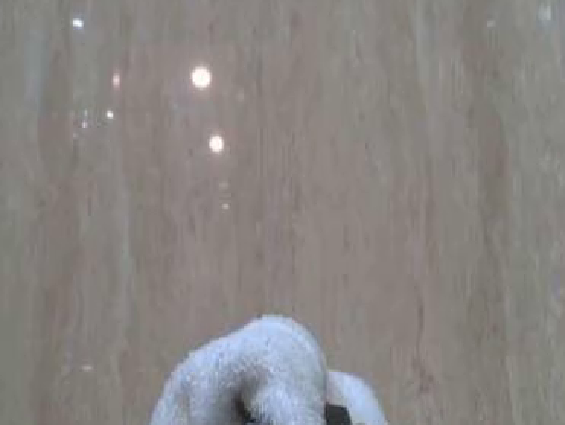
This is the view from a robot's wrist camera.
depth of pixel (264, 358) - 17.5cm
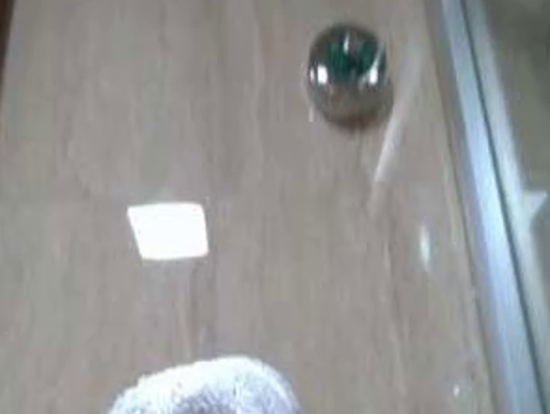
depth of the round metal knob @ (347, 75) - 66.9cm
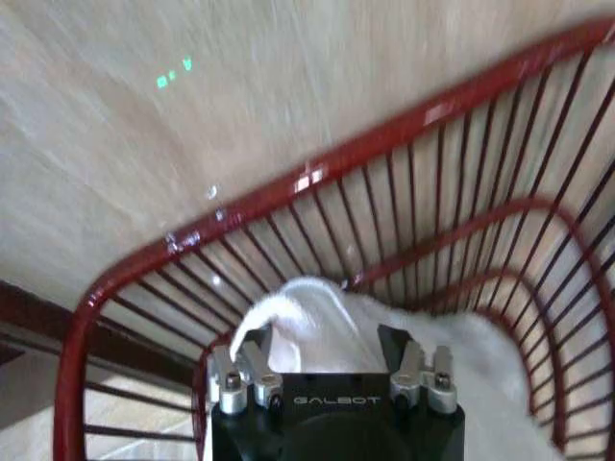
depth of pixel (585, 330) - 35.1cm
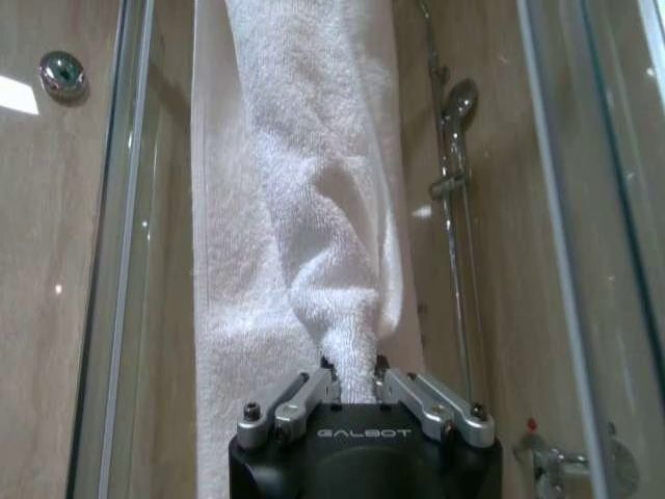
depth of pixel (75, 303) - 77.5cm
